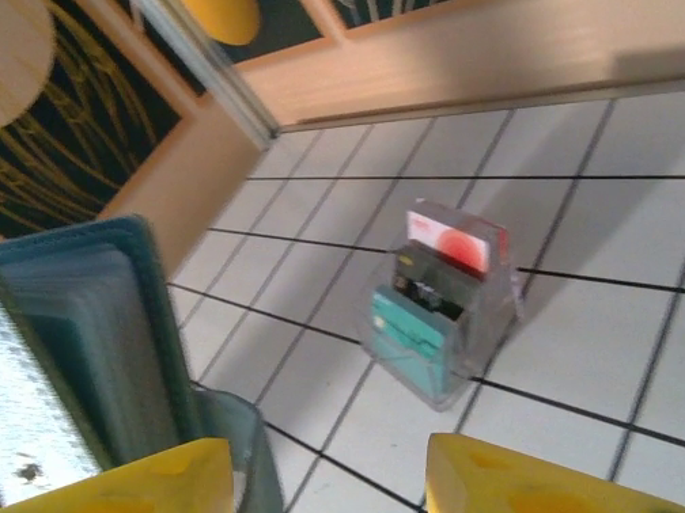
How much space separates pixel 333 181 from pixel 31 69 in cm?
42.6

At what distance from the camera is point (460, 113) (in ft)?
2.043

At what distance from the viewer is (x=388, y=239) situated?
551 millimetres

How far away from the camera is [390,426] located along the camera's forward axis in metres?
0.409

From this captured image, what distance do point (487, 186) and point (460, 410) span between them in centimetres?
22.7

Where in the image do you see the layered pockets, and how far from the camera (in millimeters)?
[99,329], 93 millimeters

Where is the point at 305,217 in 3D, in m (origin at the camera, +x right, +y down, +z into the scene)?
(-0.047, -0.048, 0.663)

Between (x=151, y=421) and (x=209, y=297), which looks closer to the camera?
(x=151, y=421)

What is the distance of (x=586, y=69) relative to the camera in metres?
0.538

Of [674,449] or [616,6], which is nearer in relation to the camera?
[674,449]

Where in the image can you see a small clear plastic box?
[446, 310]

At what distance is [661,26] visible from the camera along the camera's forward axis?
47.0cm

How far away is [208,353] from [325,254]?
172 mm

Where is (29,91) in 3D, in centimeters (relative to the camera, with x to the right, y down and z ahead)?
(-41.3, -21.8, 68.6)

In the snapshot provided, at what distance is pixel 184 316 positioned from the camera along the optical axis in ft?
2.203

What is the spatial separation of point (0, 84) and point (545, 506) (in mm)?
793

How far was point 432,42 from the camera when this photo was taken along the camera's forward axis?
61.0 cm

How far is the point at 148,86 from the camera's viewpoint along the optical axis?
0.795m
